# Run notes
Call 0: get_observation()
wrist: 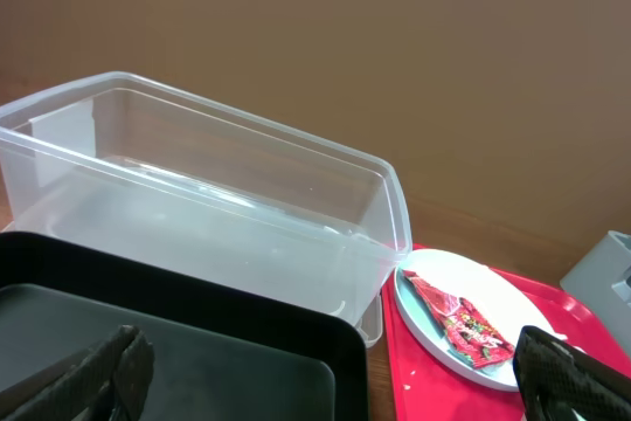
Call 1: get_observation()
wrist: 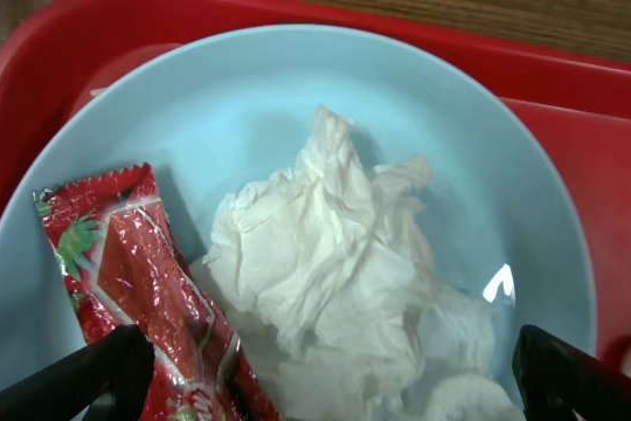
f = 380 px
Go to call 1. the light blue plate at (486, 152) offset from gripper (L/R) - right: 2.1 inches
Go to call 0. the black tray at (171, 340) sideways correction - left: 4.6 inches
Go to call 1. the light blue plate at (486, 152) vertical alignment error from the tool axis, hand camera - up: 1.3 inches
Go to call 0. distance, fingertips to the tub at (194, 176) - 15.2 inches
